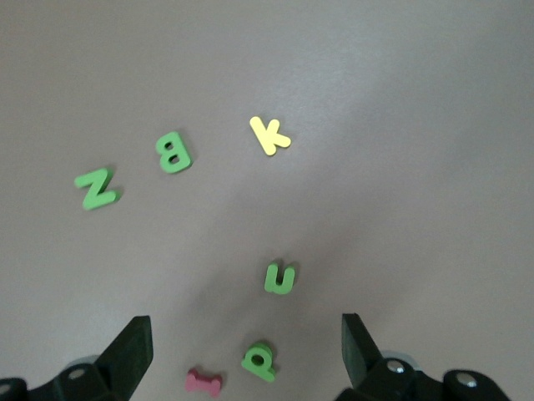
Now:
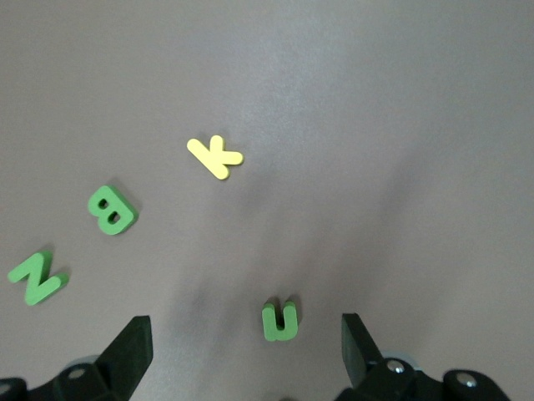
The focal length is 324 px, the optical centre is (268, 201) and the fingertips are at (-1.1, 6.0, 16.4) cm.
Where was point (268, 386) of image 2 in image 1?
[253, 326]
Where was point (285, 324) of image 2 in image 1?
[283, 281]
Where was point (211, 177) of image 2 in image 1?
[260, 151]
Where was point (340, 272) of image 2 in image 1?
[336, 255]
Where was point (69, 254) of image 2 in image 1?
[127, 177]
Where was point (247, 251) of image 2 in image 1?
[270, 217]
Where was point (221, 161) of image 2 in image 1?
[273, 141]
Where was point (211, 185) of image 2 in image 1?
[258, 157]
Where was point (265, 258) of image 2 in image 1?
[282, 227]
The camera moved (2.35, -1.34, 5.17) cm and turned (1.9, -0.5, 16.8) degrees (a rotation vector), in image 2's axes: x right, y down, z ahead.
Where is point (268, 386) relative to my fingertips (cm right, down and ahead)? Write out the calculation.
In image 1: (253, 326)
Lens distortion: small
Without the rotation = (253, 326) rotated by (-1.9, 0.5, -16.8) degrees = (294, 337)
Parallax in y = 337 - 386 = -49 px
Pixels from centre = 337 - 201 = 136 px
Depth = (focal length × move down - pixels from centre × move ahead) / parallax = (324 × (-1.34) - 136 × 5.17) / (-49) = (-434.16 - 703.12) / (-49) = -1137.28 / (-49) = 23.2 cm
Right of the camera = (x - centre x) × depth / focal length = (268 - 268) × 23.2 / 324 = 0.0 cm
Down from the camera = (y - centre y) × depth / focal length = (386 - 201) × 23.2 / 324 = 13.2 cm
From the fingertips = (right, down, depth) - fingertips = (0.0, 13.2, 23.2) - (-1.1, 6.0, 16.4) = (1.1, 7.2, 6.8) cm
Between the fingers? no
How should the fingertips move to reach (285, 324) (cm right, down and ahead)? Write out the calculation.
In image 1: (283, 281)
Lens distortion: small
Without the rotation = (283, 281) rotated by (-1.9, 0.5, -16.8) degrees = (310, 284)
Parallax in y = 284 - 324 = -40 px
Pixels from centre = 284 - 201 = 83 px
Depth = (focal length × move down - pixels from centre × move ahead) / parallax = (324 × (-1.34) - 83 × 5.17) / (-40) = (-434.16 - 429.11) / (-40) = -863.27 / (-40) = 21.6 cm
Right of the camera = (x - centre x) × depth / focal length = (285 - 268) × 21.6 / 324 = 1.1 cm
Down from the camera = (y - centre y) × depth / focal length = (324 - 201) × 21.6 / 324 = 8.2 cm
From the fingertips = (right, down, depth) - fingertips = (1.1, 8.2, 21.6) - (-1.1, 6.0, 16.4) = (2.2, 2.2, 5.2) cm
Between the fingers? no
